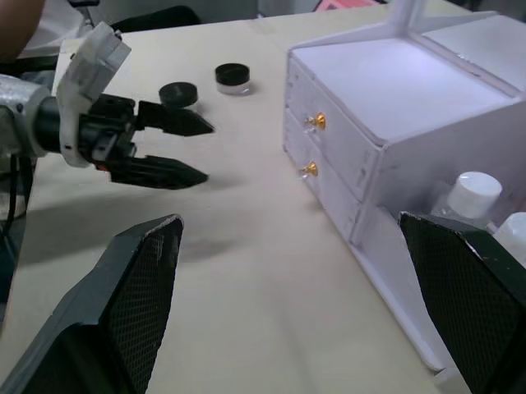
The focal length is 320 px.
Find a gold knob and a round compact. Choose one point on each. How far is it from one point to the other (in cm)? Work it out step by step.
Gold knob: at (318, 122), depth ≈ 27.8 cm
Round compact: at (233, 75), depth ≈ 48.7 cm
Difference across the image ≈ 15.1 cm
Depth difference = 48.7 − 27.8 = 20.9 cm
Straight-line distance = √(difference across the image² + depth difference²) = √(15.1² + 20.9²) = 25.8 cm
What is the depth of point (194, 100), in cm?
44.8
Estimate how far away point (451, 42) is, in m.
0.319
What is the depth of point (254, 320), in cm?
25.3
